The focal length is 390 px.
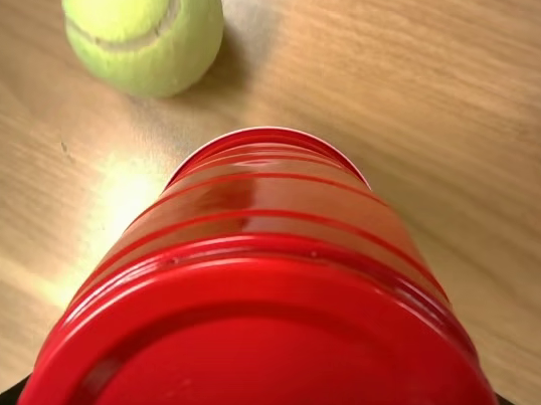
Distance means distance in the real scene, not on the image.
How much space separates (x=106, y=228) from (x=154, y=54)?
0.100m

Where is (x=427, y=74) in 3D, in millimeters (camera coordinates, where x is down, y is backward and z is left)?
(-60, -184, -74)

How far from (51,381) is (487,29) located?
21.1 cm

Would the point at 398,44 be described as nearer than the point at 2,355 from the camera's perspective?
Yes

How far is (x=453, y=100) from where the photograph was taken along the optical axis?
0.184m

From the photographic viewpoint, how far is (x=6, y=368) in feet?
0.207

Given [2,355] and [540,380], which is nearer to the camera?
[540,380]

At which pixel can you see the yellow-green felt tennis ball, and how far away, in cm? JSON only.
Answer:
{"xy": [143, 19], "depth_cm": 13.2}

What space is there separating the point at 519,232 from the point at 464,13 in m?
0.105

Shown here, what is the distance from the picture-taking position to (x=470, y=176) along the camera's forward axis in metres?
0.185

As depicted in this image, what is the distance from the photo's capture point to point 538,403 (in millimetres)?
57

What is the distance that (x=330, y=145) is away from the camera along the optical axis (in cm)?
18.9

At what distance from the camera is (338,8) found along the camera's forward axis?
0.186 metres

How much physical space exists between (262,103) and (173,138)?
0.049 meters

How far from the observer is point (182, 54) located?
149mm

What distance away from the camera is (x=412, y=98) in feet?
0.608

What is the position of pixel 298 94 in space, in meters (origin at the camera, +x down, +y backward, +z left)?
(-0.053, -0.190, -0.013)
